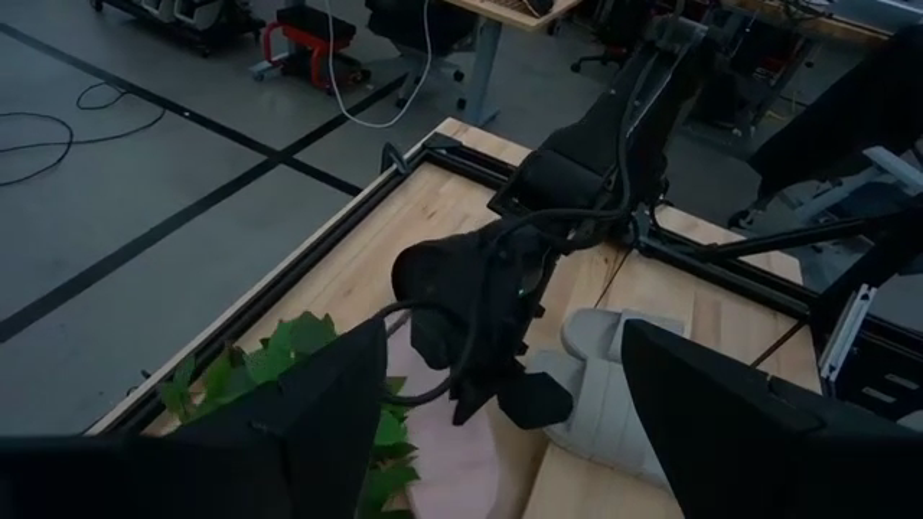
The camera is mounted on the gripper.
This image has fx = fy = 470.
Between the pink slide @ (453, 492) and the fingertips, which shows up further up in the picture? the fingertips
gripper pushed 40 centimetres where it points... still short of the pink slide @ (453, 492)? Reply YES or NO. NO
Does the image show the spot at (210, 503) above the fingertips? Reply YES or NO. NO
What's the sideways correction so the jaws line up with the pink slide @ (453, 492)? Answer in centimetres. left 2.2
